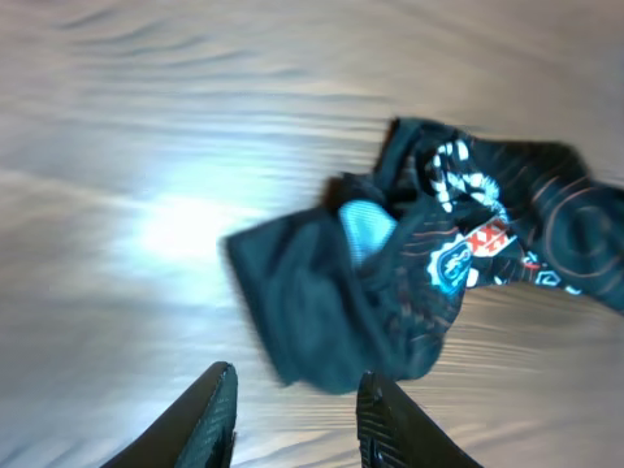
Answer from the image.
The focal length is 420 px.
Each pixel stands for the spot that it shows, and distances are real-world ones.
Input: What distance is there between the spot at pixel (303, 181) and the spot at pixel (108, 241)?
Output: Approximately 15 cm.
Input: What distance is there between the spot at pixel (575, 427) and the spot at pixel (501, 329)?
Output: Approximately 16 cm.
Input: What distance is there between the spot at pixel (622, 334) and the spot at pixel (91, 22)?
Output: Approximately 61 cm.
Input: Tell me how much more distant the spot at pixel (303, 181) is than the spot at pixel (108, 241).
Output: Approximately 6 cm.
